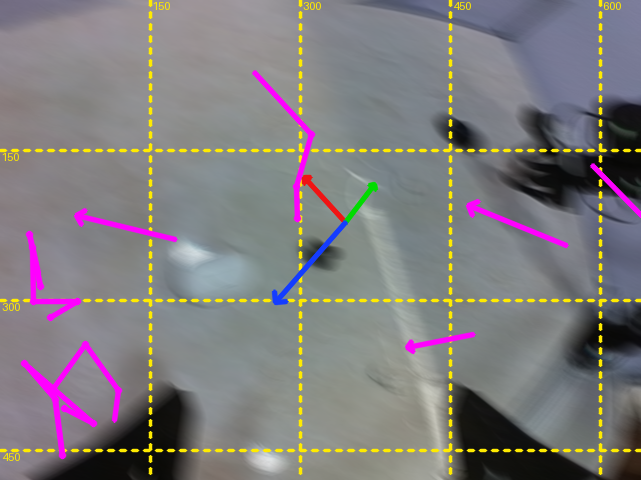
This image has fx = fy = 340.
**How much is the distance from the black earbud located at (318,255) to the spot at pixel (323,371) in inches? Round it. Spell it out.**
five inches

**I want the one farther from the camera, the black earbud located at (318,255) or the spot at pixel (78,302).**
the black earbud located at (318,255)

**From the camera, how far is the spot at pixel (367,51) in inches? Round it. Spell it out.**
eighteen inches

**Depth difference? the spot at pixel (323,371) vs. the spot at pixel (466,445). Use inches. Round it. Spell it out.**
nine inches

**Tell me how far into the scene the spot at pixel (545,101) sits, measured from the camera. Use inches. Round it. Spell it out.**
twenty-eight inches

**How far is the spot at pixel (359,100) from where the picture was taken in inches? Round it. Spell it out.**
sixteen inches

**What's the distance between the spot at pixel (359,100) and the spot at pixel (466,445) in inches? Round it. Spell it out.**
sixteen inches

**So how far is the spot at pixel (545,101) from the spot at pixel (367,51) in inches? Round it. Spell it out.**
twenty-four inches

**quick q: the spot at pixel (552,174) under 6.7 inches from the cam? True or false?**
false

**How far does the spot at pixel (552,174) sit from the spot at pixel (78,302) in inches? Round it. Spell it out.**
twenty-three inches

